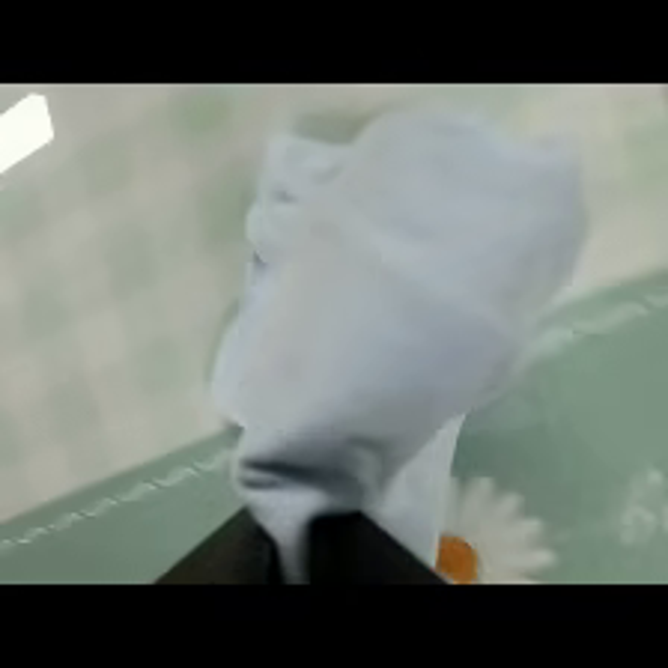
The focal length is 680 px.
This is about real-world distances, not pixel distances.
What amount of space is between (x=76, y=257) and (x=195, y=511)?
8.01 inches

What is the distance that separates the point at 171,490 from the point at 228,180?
217 mm

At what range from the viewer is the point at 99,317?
49.3 centimetres

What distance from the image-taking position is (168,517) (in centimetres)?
48.4

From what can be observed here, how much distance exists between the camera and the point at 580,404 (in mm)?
381

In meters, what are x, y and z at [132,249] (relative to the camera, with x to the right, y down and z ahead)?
(-0.111, -0.086, 0.481)

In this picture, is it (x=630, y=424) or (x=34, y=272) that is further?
(x=34, y=272)

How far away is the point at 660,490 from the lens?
0.371 metres

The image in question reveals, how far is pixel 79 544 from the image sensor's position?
20.37 inches

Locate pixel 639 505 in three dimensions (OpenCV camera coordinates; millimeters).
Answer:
(191, 73, 374)

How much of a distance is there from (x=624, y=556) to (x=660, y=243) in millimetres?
172

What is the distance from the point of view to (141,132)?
47.7 centimetres

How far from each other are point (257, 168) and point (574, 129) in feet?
0.618

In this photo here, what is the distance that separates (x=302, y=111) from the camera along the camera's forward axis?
431mm

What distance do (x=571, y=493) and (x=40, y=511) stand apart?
0.381m

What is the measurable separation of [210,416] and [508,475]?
0.648ft

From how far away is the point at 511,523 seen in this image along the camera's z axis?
15.68 inches

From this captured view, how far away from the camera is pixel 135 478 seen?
1.615 ft

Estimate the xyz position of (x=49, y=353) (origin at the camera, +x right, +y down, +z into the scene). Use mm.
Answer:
(-180, -13, 512)
